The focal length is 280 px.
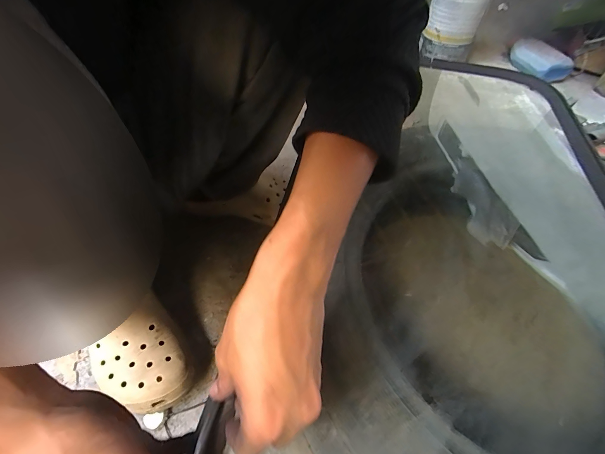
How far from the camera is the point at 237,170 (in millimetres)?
424

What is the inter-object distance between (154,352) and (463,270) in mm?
577

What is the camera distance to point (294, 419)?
5.99 inches

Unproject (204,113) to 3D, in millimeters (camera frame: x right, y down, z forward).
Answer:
(-92, -107, 266)

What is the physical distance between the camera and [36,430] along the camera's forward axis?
156 millimetres

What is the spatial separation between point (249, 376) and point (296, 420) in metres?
0.035

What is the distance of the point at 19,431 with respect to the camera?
154 mm

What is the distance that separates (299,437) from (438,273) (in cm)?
45.9

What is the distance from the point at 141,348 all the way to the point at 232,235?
0.712 ft

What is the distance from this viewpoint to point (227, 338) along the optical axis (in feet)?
0.538

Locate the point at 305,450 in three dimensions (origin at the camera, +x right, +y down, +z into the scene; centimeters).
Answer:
(0.3, 26.3, 33.4)

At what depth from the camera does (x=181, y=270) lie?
475mm

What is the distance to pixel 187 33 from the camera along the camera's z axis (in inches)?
8.62

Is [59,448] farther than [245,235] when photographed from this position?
No

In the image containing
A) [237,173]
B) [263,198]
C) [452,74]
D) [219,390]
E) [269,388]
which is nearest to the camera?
[269,388]

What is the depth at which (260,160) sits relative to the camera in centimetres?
41.3

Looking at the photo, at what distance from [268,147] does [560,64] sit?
0.916 meters

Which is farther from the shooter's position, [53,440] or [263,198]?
[263,198]

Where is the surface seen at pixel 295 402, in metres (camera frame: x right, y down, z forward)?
(-0.004, 0.094, 0.152)

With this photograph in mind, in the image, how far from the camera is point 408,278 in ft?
2.364

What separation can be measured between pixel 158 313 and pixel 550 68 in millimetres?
1174

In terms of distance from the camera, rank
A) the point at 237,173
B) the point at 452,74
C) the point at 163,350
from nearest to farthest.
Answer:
the point at 163,350
the point at 237,173
the point at 452,74

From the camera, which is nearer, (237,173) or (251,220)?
(237,173)
